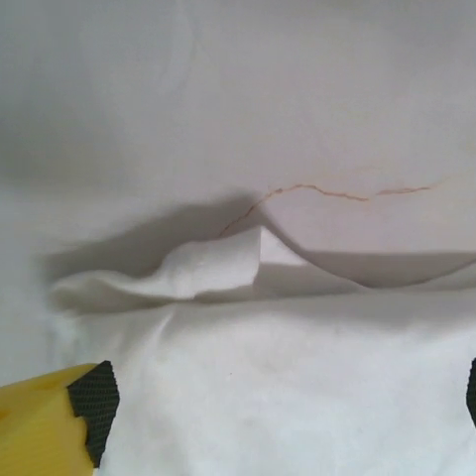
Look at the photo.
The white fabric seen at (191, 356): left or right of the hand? left
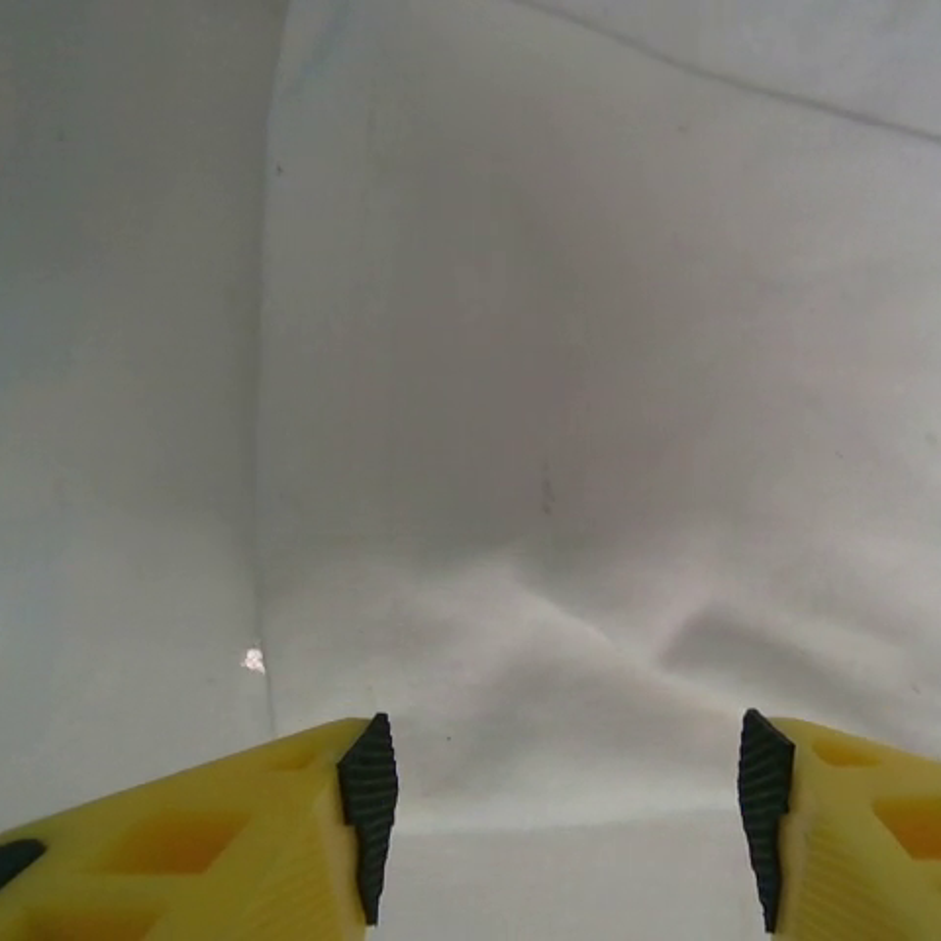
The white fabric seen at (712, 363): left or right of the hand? right
